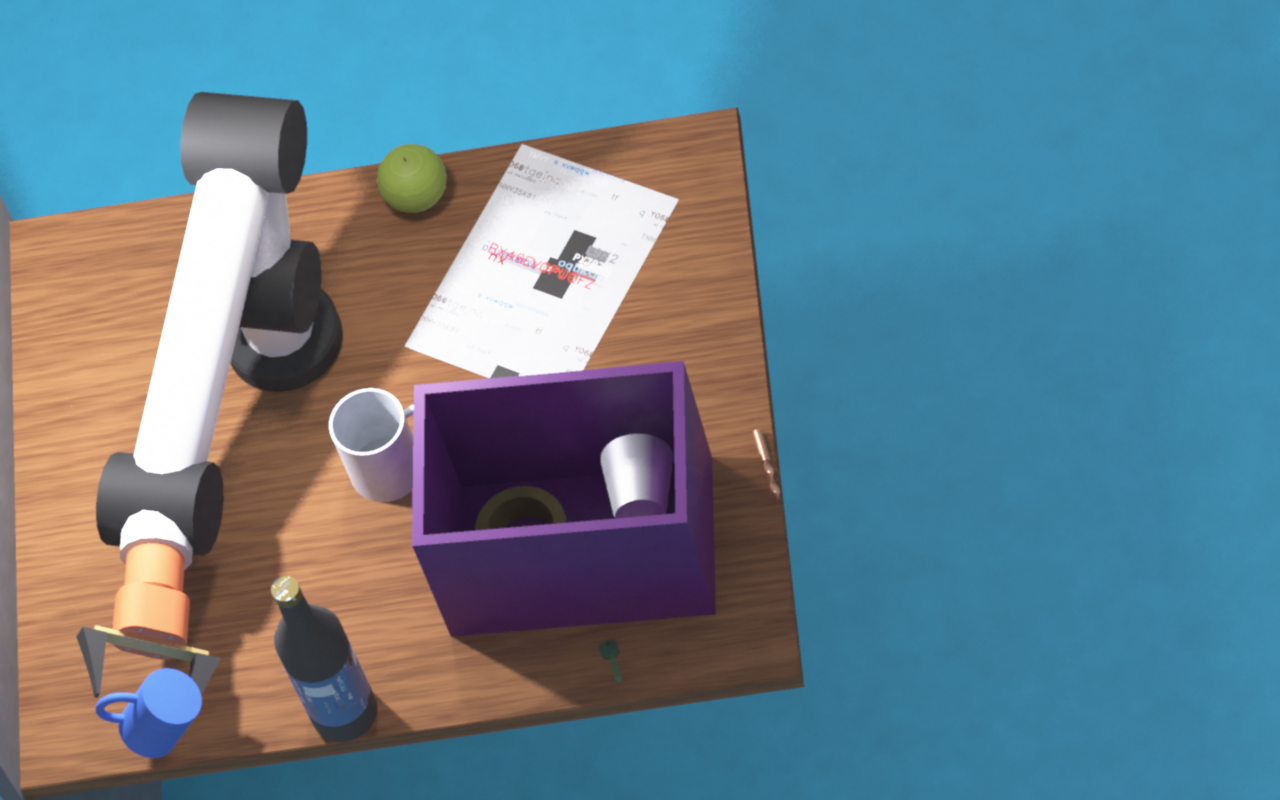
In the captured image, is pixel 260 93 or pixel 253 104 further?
pixel 260 93

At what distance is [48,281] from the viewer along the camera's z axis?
5.68 meters

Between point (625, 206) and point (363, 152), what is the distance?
1.01m

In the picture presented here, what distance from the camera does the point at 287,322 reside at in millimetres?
5427

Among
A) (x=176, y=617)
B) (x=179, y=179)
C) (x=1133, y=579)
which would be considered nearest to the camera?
(x=176, y=617)

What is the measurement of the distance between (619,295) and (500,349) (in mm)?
151

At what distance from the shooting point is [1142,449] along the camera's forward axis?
20.107ft

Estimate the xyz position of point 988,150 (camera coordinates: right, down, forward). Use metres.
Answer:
(0.465, -0.333, 6.386)

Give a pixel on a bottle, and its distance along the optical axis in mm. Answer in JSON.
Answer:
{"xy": [322, 665], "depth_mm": 5157}

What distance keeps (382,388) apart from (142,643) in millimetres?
464

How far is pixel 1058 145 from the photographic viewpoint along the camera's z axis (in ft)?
20.91

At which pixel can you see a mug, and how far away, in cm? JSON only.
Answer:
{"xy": [155, 712], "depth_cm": 517.7}

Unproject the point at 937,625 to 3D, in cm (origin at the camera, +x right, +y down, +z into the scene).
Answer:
(37.6, 28.5, 605.1)

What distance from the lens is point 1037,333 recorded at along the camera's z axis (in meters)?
6.24

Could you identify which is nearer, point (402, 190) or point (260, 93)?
point (402, 190)

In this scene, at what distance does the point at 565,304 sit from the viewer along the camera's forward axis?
554.9cm

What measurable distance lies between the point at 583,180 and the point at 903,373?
2.518 feet

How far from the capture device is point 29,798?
17.618 feet

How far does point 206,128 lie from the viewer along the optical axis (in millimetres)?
5321
